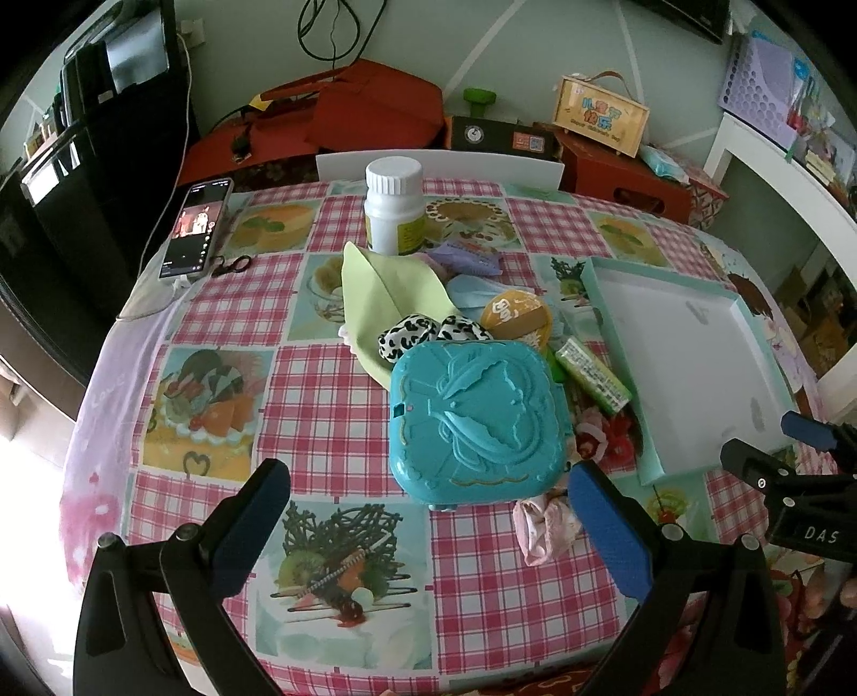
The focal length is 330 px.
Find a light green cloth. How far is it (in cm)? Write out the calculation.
Pixel: (386, 295)
Endpoints: (347, 336), (422, 260)
Size in pixels = sqrt((422 - 347)**2 + (336 - 260)**2) = 107 px
Real size ~ 8.1 cm
Distance = focal length * real size / size in pixels = 330 * 8.1 / 107 = 25.0 cm
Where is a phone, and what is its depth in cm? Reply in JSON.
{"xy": [195, 231], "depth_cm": 31.1}
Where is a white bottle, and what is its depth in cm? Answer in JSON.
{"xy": [393, 205], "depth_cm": 25.9}
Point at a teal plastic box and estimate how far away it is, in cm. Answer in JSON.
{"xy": [474, 423], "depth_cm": 13.6}
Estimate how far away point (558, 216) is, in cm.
38.8
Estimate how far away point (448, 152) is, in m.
0.423
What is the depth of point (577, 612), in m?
0.152
